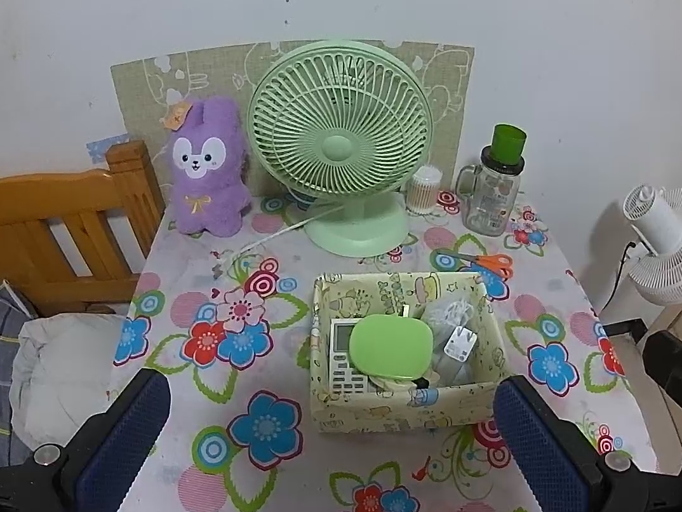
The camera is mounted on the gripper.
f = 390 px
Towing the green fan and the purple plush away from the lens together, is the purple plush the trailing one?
no
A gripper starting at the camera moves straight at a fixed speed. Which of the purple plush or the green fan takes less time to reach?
the green fan
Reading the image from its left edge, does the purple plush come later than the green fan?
no
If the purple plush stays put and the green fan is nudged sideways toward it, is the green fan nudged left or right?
left
